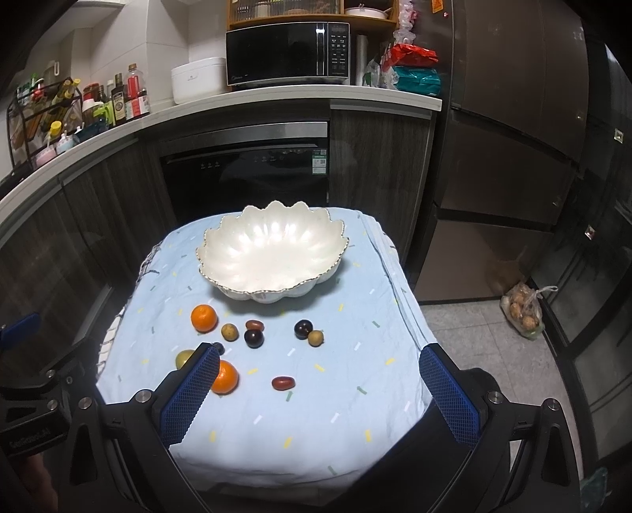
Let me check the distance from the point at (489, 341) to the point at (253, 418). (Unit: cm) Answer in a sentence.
The point at (253, 418) lies at a distance from the point at (489, 341) of about 102.5 centimeters.
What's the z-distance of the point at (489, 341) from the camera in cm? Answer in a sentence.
The point at (489, 341) has a depth from the camera of 84.8 centimeters.
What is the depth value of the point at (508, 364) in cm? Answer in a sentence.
The point at (508, 364) is at a depth of 74.7 centimeters.
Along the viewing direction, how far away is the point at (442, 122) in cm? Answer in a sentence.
The estimated depth of the point at (442, 122) from the camera is 56.2 centimeters.
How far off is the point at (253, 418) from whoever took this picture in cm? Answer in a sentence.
The distance between the lens and the point at (253, 418) is 26.0 centimeters.
